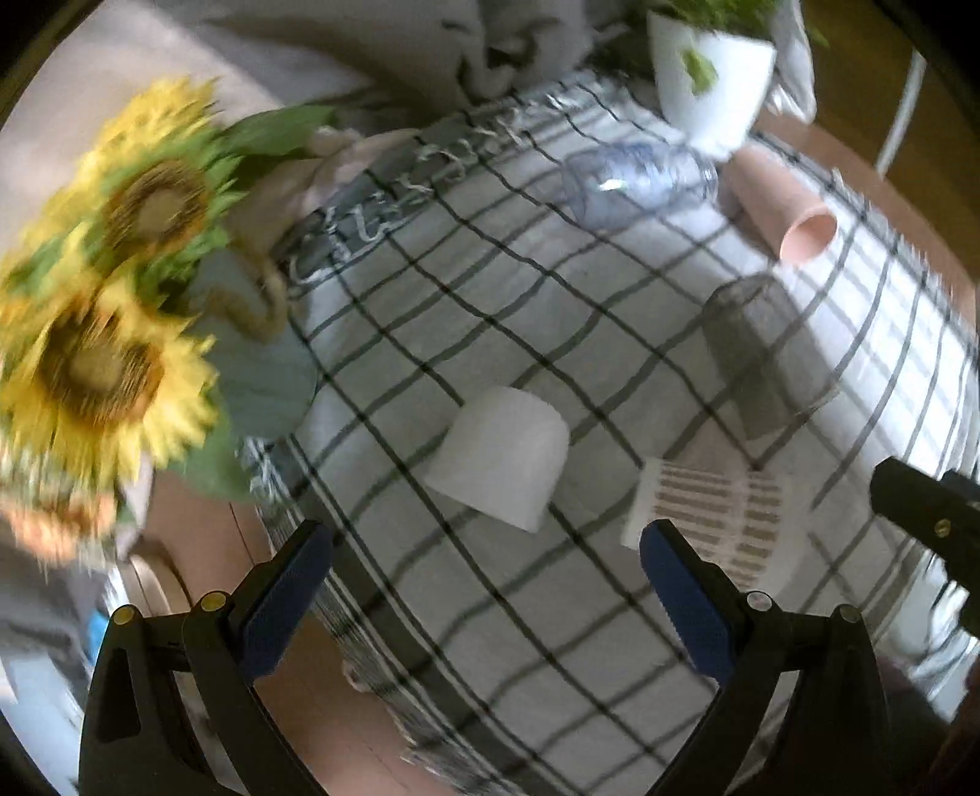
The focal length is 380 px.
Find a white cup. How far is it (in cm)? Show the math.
Location: (501, 457)
Endpoints: (478, 510), (531, 394)
Size in pixels = √((531 - 478)² + (510 - 394)²) = 128 px
True size ≈ 6.5 cm
Distance from the camera = focal length × true size / size in pixels = 380 × 6.5 / 128 = 19.3 cm
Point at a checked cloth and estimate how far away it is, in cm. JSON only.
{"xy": [525, 662], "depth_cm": 20.0}
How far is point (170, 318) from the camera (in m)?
0.090
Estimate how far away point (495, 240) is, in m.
0.298
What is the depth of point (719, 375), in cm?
22.5
